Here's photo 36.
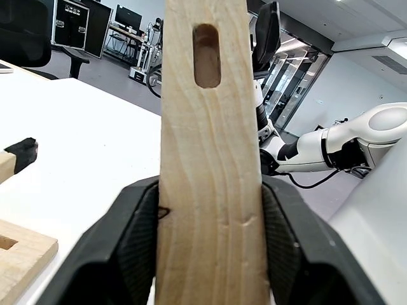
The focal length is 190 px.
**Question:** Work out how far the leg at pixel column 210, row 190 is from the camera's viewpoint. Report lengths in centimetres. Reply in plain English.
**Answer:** That's 7.7 cm.

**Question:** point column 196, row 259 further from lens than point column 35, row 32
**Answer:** no

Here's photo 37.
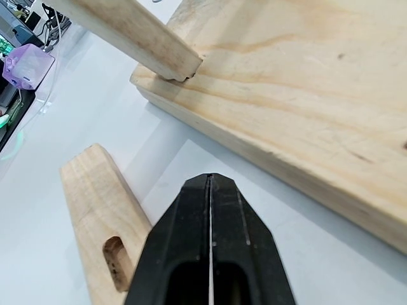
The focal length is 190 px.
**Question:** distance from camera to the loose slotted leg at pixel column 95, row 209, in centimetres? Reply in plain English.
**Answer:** That's 12.4 cm.

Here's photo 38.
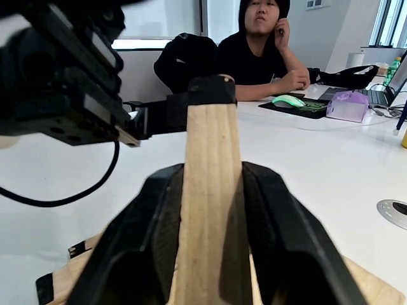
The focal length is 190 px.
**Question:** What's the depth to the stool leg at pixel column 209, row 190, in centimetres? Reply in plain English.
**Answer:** 8.8 cm, roughly.

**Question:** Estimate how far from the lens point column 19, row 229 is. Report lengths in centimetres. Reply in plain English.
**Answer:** That's 23.3 cm.

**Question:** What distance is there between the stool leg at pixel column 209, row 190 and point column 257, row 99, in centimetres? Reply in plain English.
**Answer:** I get 84.7 cm.

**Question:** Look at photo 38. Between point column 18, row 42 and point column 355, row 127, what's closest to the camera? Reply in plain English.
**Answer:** Point column 18, row 42, by the look of it.

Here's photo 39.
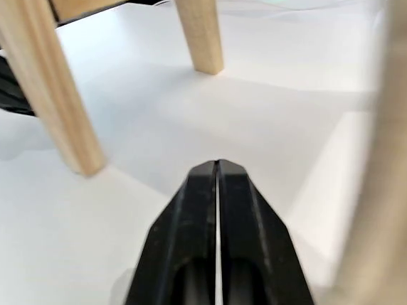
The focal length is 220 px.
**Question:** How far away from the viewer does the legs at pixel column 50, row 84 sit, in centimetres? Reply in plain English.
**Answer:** Roughly 12.2 cm.

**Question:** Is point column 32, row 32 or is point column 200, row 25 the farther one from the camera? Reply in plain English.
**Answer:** Point column 200, row 25 is more distant.

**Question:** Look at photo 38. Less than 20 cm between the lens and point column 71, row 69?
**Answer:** yes

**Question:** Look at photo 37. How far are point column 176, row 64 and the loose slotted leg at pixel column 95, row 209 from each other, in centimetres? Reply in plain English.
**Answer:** Roughly 10.2 cm.

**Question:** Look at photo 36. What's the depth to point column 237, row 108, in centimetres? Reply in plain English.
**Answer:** Its depth is about 8.3 cm.

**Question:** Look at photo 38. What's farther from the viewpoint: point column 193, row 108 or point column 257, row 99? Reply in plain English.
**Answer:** I think point column 257, row 99.

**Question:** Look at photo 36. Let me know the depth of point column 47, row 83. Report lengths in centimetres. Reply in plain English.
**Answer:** Around 61.3 cm.

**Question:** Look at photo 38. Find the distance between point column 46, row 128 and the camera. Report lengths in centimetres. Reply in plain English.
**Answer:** 9.5 cm or so.

